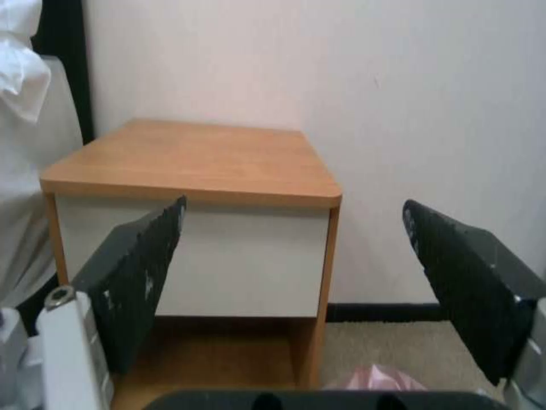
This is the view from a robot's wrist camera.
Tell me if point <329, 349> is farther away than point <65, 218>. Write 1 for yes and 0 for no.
1
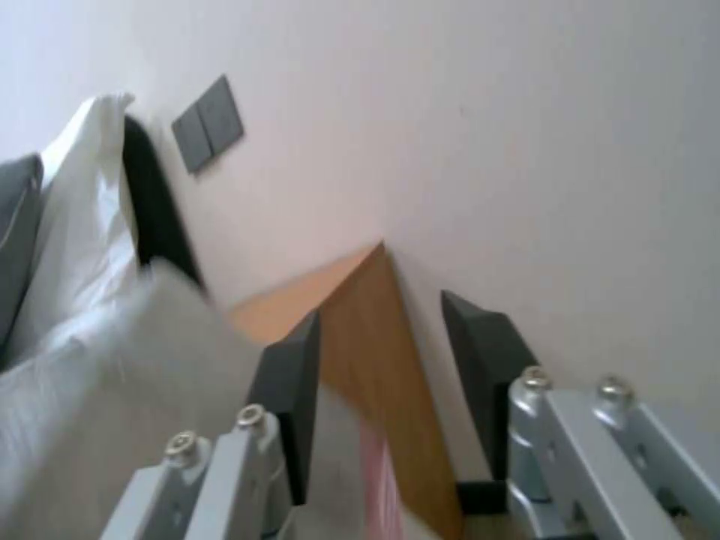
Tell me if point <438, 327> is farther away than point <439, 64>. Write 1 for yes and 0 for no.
1
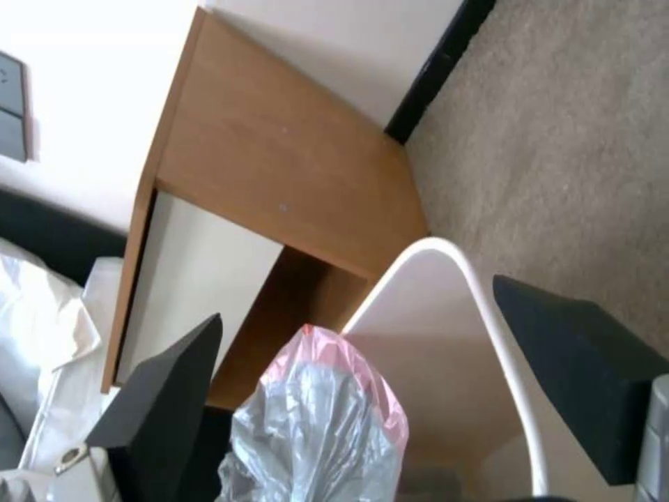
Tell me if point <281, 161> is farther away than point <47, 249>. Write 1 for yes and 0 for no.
0
